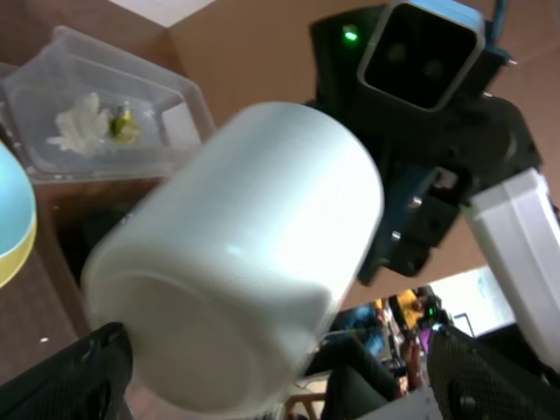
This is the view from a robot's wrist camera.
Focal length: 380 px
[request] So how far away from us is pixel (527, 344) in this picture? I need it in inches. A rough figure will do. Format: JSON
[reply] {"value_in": 13}
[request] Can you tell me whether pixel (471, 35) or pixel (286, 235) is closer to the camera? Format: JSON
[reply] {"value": "pixel (286, 235)"}
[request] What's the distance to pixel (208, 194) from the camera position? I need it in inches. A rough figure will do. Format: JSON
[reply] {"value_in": 4}
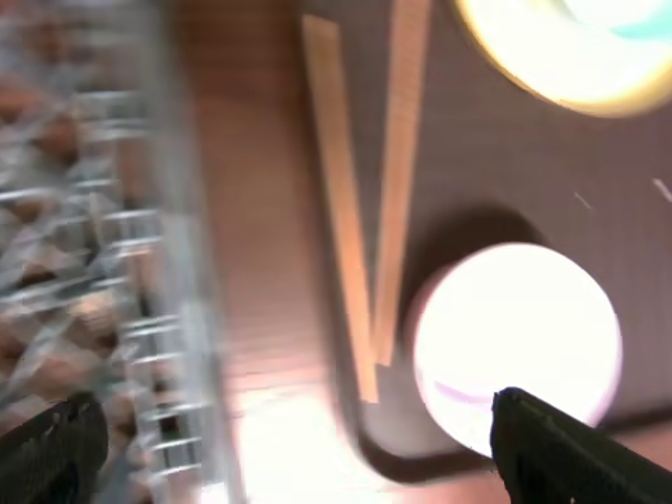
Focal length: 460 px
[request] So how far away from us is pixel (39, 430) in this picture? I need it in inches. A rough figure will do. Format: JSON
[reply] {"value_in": 3}
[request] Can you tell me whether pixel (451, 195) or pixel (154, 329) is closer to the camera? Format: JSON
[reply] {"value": "pixel (154, 329)"}
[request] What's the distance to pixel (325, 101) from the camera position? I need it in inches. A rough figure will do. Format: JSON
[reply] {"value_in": 11}
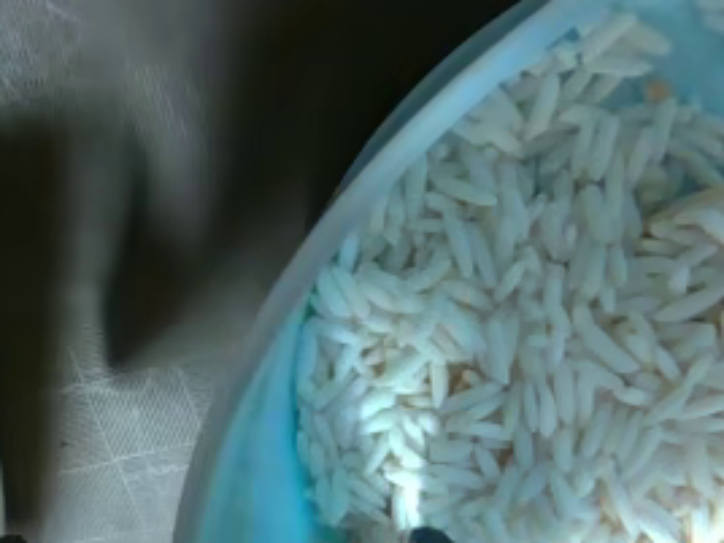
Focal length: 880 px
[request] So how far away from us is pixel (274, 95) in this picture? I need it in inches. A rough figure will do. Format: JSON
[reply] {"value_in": 4}
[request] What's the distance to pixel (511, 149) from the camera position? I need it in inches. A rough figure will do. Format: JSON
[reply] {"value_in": 4}
